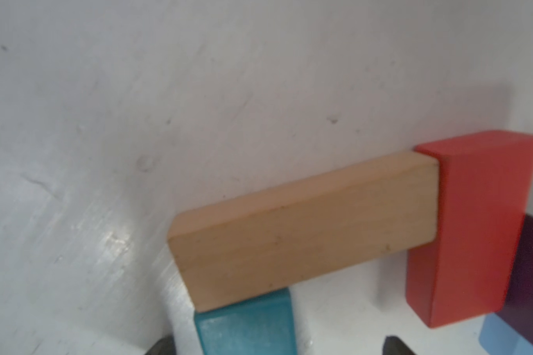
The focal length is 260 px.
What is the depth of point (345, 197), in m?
0.073
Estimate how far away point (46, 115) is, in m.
0.066
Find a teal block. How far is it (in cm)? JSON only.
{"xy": [246, 331], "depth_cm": 8.2}
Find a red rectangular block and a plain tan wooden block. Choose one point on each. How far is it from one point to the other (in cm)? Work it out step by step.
Red rectangular block: at (458, 268), depth ≈ 8.7 cm
Plain tan wooden block: at (252, 243), depth ≈ 7.3 cm
Offset in the image plane ≈ 6.8 cm
Depth offset = 8.7 − 7.3 = 1.4 cm
Straight-line distance = √(offset in the image plane² + depth offset²) = √(6.8² + 1.4²) = 6.9 cm
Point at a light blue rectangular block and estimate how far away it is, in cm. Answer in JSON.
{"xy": [512, 351], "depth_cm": 11.0}
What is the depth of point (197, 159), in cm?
7.6
